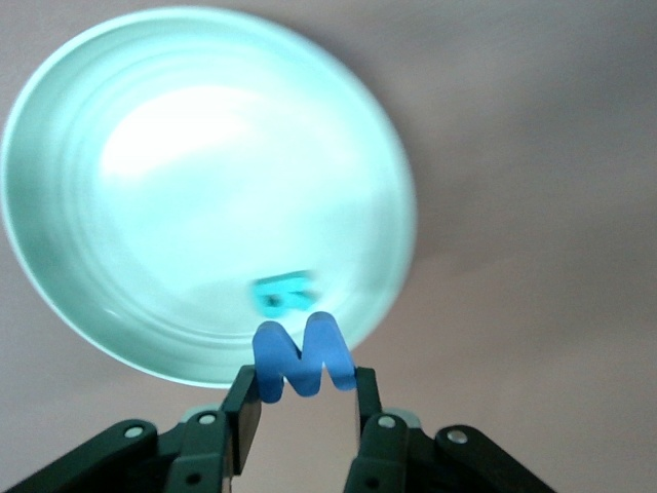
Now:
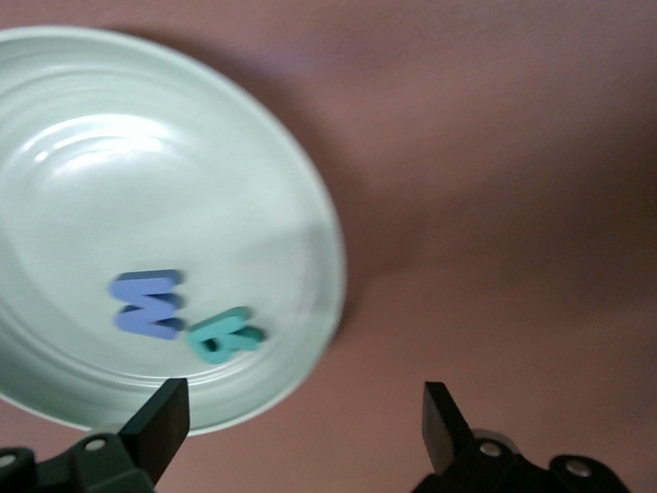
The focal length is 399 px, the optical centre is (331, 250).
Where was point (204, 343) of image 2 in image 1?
[265, 298]
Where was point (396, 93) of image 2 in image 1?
[443, 67]
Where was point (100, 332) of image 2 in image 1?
[174, 290]
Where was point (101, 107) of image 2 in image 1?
[189, 84]
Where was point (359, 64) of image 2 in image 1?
[411, 42]
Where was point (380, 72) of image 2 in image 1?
[429, 48]
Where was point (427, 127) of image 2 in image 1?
[469, 97]
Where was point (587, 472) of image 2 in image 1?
on the gripper
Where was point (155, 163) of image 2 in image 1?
[232, 133]
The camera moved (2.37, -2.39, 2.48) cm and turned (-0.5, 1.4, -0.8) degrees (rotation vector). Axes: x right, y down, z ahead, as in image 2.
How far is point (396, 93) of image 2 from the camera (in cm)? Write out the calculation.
In image 1: (443, 67)
Lens distortion: small
Corrected for the turn = (443, 67) rotated by (0.5, -1.4, 0.8) degrees = (436, 66)
Shift in x = 436 - 396 = 40 px
Pixels from centre = 436 - 331 = 105 px
Depth = (focal length * move right - pixels from centre * move ahead) / shift = (399 * 2.37 - 105 * 2.48) / 40 = (945.63 - 260.4) / 40 = 685.23 / 40 = 17.1 cm
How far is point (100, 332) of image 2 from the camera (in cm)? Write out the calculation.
In image 1: (174, 290)
Lens distortion: small
Corrected for the turn = (174, 290) rotated by (0.5, -1.4, 0.8) degrees = (162, 285)
Shift in x = 162 - 100 = 62 px
Pixels from centre = 162 - 331 = -169 px
Depth = (focal length * move right - pixels from centre * move ahead) / shift = (399 * 2.37 - (-169) * 2.48) / 62 = (945.63 - (-419.12)) / 62 = 1364.75 / 62 = 22.0 cm
